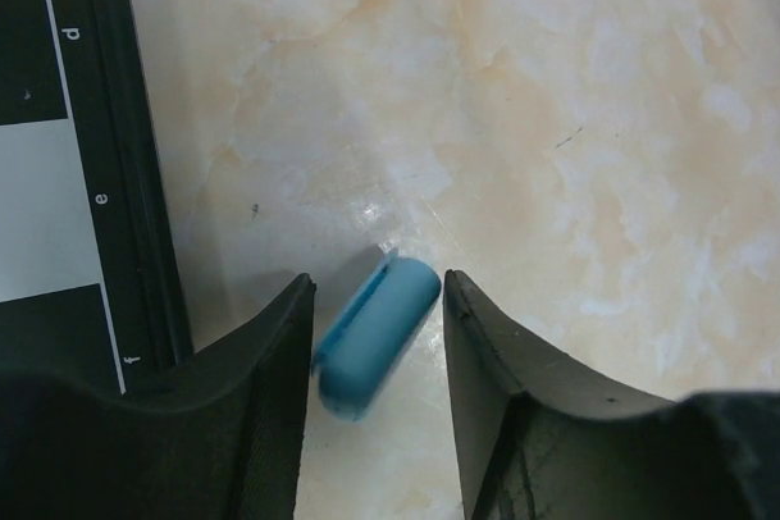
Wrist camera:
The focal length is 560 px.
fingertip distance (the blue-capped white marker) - 1.3 centimeters
